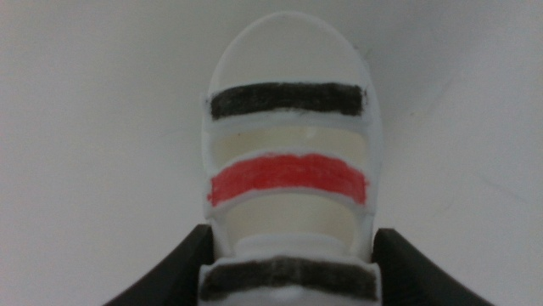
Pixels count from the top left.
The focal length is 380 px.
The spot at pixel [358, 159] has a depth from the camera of 116 mm.
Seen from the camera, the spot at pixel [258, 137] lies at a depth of 110 mm.
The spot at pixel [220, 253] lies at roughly 109 mm from the camera.
